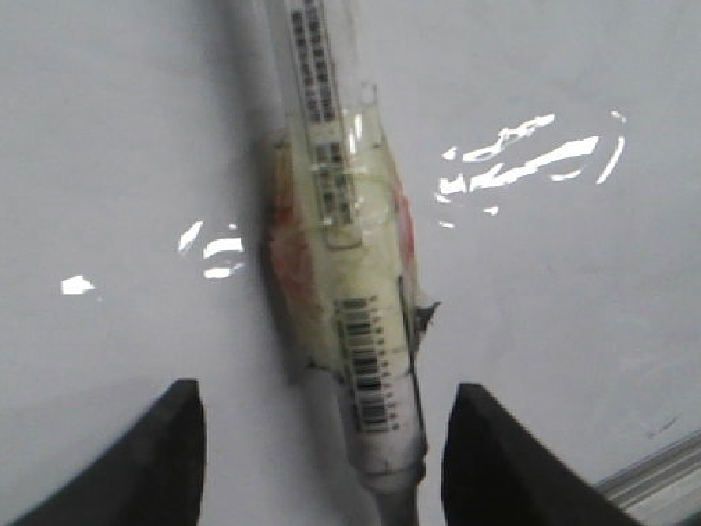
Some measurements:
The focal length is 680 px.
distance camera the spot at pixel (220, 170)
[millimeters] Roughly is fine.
130 mm or so.
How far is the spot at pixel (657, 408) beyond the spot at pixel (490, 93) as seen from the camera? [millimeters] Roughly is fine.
Roughly 30 mm farther from the camera.
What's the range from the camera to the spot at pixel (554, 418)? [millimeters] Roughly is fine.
The depth is 173 mm.
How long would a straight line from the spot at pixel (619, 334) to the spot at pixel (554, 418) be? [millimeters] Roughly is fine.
It comes to 28 mm.
